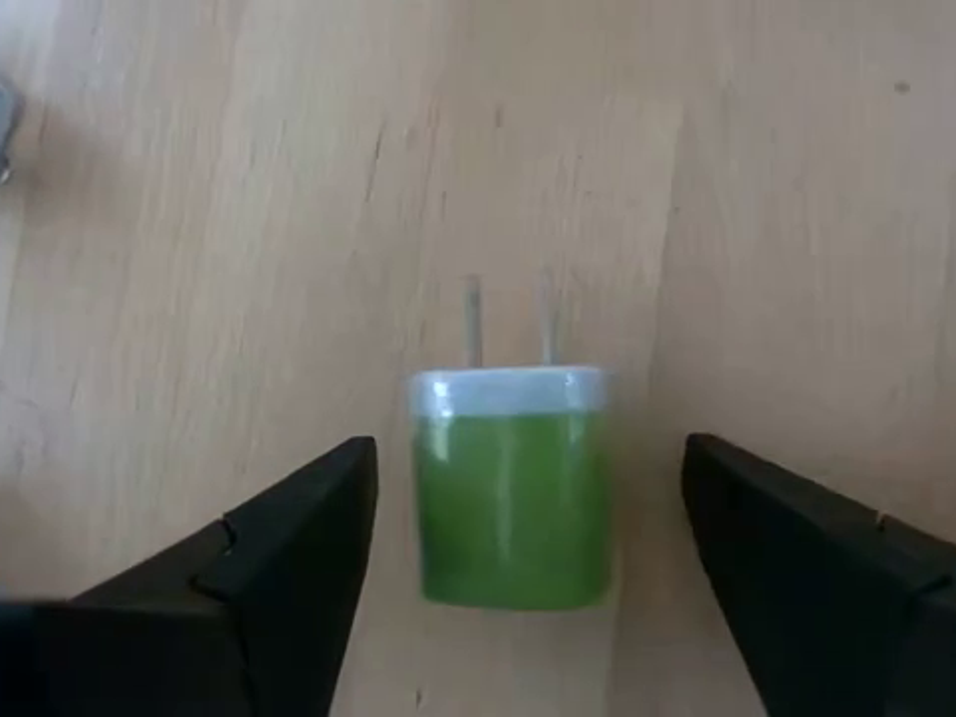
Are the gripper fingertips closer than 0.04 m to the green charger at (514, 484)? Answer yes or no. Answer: yes
